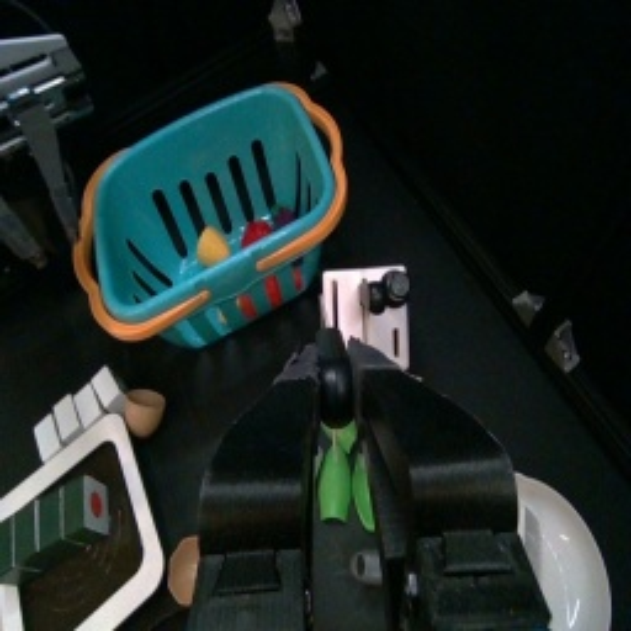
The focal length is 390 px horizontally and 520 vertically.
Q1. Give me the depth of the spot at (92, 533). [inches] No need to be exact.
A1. 15 in

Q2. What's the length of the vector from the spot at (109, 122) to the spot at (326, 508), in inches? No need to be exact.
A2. 26 in

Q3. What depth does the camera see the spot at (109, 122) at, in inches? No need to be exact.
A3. 28 in

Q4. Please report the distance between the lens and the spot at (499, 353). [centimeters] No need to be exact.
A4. 45 cm

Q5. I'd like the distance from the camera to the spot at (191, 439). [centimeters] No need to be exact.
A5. 46 cm

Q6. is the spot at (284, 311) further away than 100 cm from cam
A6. no

